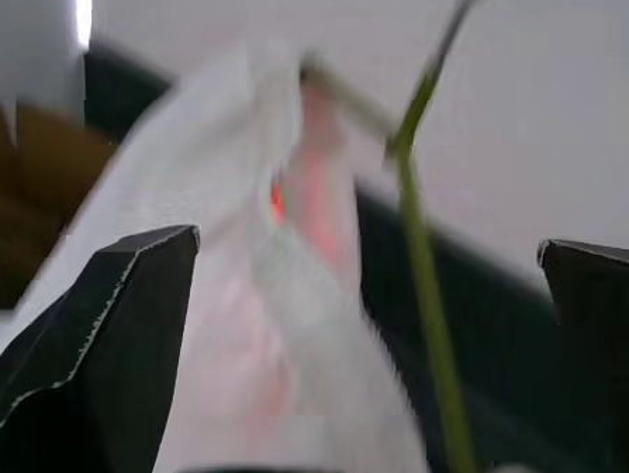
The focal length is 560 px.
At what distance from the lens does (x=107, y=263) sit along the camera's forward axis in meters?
0.076

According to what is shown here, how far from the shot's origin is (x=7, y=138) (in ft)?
2.862

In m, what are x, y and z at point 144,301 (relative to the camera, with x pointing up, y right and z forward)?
(-0.009, -0.023, 0.077)

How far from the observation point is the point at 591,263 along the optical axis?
8.7 cm

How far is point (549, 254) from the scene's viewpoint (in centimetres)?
10.3

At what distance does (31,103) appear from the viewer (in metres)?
0.860

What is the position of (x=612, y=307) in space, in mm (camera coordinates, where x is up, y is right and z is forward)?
(-10, 44, 81)

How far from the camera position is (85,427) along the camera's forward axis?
63mm

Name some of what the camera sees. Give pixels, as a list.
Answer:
- thin grey-green wire hanger (421, 244)

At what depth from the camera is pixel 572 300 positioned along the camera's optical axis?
0.093 metres

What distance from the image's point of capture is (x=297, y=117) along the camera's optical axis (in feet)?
0.649
